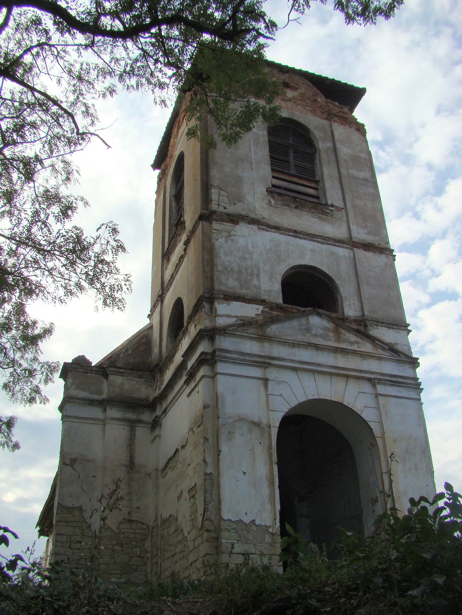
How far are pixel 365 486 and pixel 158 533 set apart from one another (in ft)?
12.5

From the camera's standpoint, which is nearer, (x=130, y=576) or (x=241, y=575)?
(x=241, y=575)

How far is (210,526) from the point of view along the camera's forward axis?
8.62m

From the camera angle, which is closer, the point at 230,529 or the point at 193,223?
the point at 230,529

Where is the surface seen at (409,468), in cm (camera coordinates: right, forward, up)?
(298, 1012, -270)

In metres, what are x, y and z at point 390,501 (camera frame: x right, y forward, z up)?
(2.51, 9.49, -3.05)

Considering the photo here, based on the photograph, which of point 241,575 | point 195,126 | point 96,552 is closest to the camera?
point 96,552

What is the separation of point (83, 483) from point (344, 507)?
4.87 metres

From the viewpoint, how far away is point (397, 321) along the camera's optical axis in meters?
11.8

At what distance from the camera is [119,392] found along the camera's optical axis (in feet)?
41.5

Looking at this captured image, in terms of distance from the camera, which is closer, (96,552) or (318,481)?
(96,552)

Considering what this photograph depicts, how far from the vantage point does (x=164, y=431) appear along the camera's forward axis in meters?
11.8

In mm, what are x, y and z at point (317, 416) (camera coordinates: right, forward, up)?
(1569, 10945, -1971)

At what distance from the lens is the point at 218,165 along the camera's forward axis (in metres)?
12.3

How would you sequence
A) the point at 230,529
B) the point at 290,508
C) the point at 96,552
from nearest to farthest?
the point at 96,552, the point at 230,529, the point at 290,508

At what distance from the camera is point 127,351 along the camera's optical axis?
13445mm

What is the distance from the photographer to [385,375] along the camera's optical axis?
10891 mm

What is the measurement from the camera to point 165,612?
6367mm

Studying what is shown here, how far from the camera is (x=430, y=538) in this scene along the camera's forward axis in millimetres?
4789

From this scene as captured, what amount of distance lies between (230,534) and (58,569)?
2960 mm

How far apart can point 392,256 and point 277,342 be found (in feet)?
13.0

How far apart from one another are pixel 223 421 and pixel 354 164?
7506mm

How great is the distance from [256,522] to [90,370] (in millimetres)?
5453
